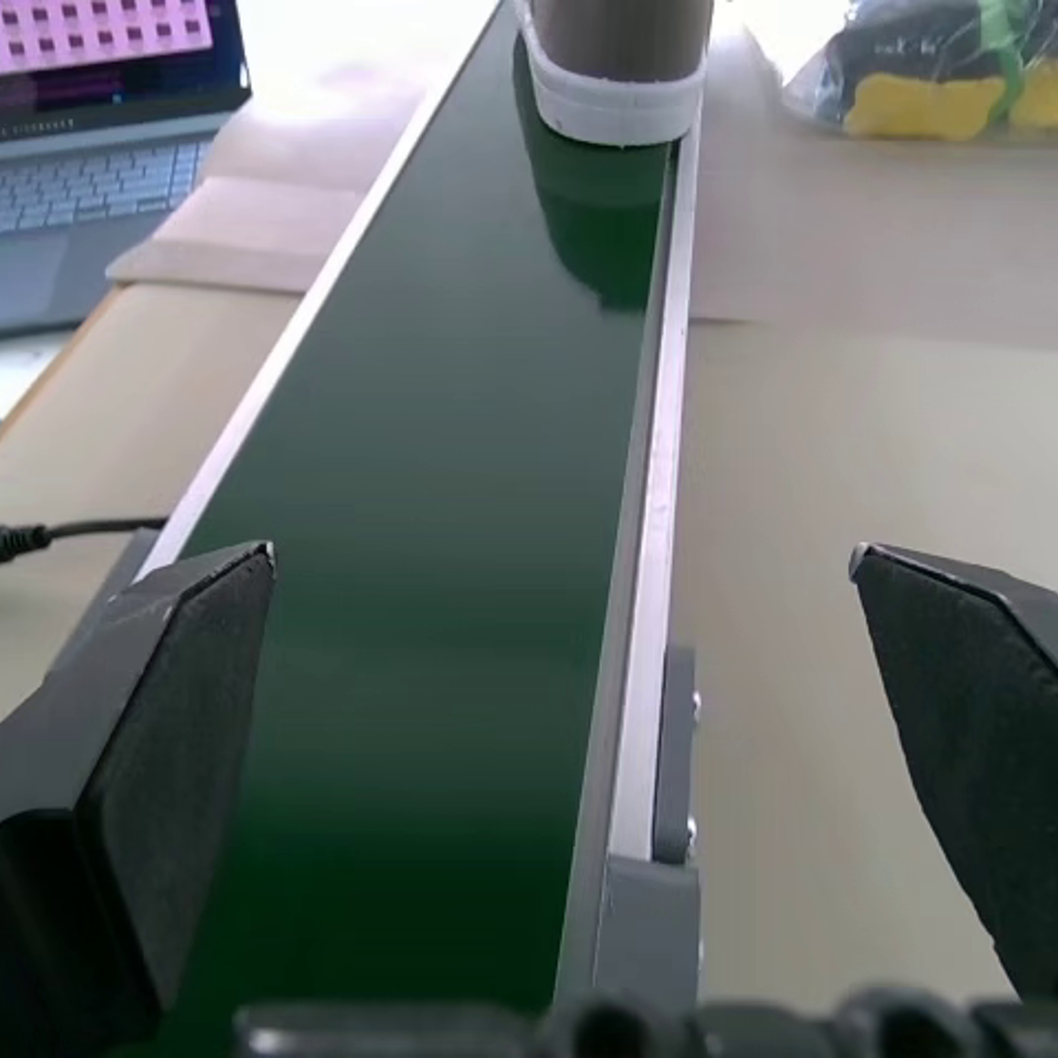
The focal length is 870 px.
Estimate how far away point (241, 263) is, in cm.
34.4
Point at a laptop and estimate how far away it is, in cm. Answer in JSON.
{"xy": [1, 133], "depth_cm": 59.6}
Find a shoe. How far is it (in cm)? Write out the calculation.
Position in the image: (618, 62)
Edge pixels: (532, 73), (702, 73)
Apparent size = 702 - 532 = 170 px
True size ≈ 5.4 cm
Depth = focal length * true size / apparent size = 870 * 5.4 / 170 = 27.6 cm
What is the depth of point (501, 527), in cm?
15.8
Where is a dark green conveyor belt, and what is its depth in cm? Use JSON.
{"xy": [455, 508], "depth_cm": 16.3}
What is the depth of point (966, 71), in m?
0.39
